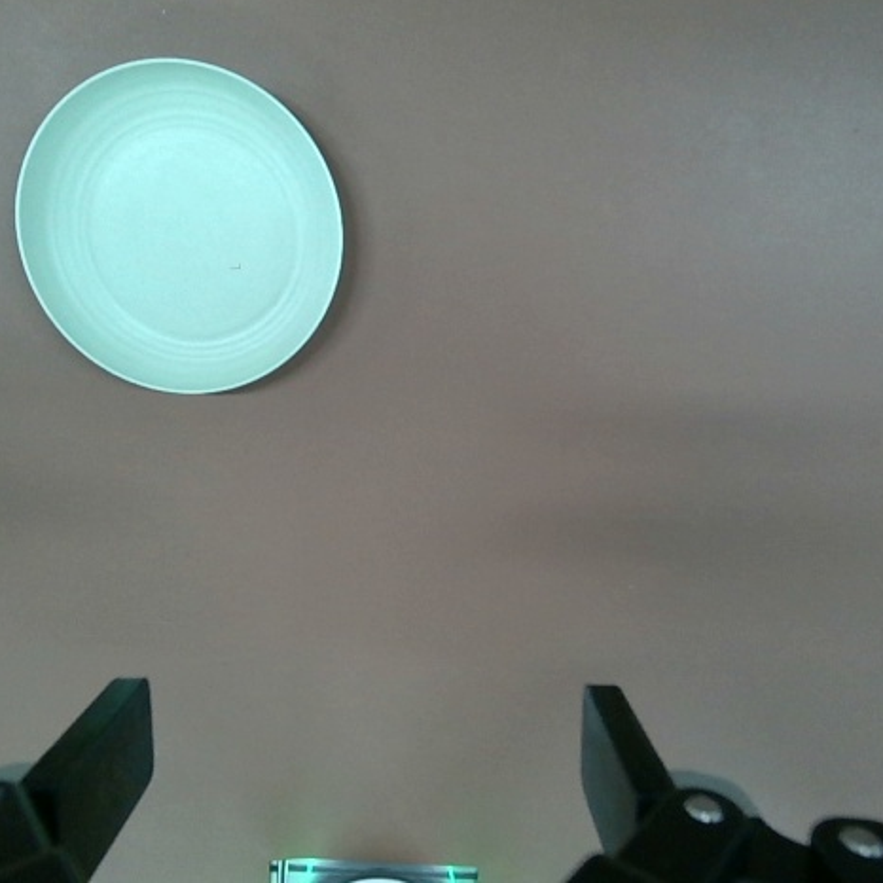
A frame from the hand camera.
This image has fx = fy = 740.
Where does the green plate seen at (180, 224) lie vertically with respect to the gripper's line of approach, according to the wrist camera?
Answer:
Up 16.5 centimetres.
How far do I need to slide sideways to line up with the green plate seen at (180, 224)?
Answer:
Left 15.8 centimetres.
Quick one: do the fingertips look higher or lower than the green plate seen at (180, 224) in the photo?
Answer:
Lower.
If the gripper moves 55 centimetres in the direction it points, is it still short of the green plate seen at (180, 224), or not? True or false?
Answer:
False.
